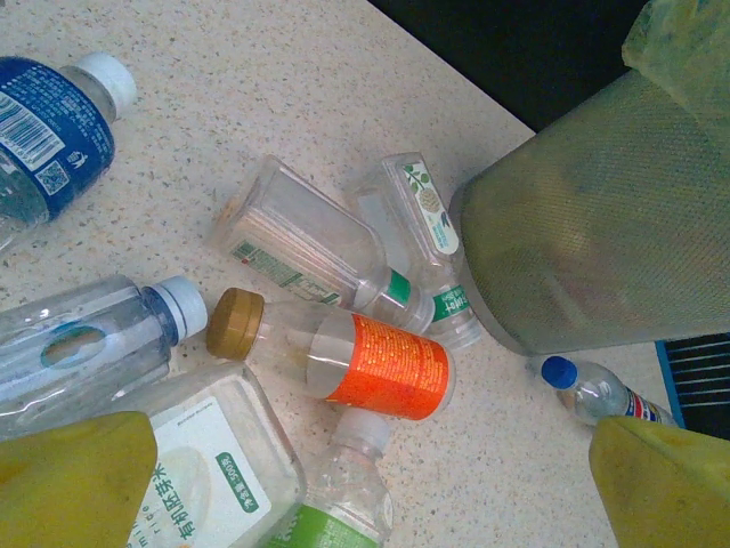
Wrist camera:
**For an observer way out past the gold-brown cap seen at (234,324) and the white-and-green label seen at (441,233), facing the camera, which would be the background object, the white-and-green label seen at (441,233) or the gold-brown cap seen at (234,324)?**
The gold-brown cap

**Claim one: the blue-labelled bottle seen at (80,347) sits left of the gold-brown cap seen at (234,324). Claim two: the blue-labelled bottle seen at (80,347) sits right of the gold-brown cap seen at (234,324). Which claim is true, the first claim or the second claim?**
The first claim

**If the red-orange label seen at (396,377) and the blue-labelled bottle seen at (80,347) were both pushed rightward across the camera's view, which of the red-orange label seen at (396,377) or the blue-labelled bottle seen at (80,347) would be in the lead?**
The red-orange label

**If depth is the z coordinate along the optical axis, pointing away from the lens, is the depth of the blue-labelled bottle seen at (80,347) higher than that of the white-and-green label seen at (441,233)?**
No

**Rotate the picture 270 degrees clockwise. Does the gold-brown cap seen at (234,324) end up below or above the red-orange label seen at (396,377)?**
Below

